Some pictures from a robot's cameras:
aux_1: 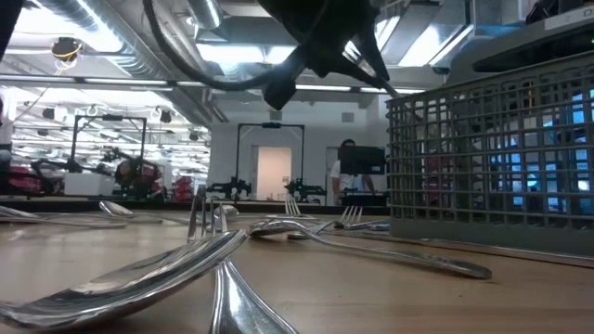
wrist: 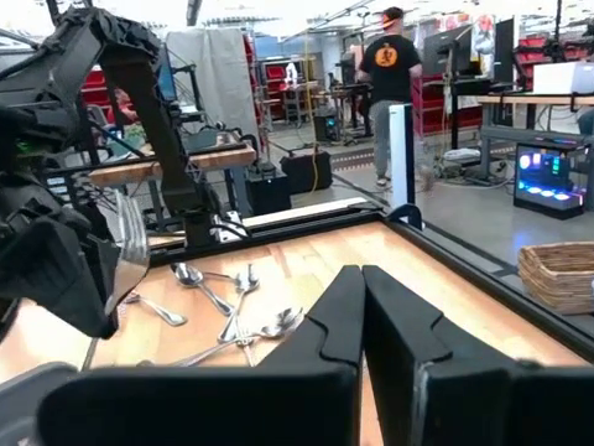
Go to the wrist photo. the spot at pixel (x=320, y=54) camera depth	17.7 ft
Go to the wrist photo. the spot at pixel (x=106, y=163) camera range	6.6 ft
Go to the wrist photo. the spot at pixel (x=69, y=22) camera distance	1.5 ft
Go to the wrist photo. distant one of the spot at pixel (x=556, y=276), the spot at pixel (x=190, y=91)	The spot at pixel (x=190, y=91)
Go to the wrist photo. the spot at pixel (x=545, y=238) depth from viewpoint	8.6 ft
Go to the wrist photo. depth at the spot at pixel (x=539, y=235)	8.9 ft
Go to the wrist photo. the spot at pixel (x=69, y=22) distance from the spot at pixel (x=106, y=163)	5.6 ft
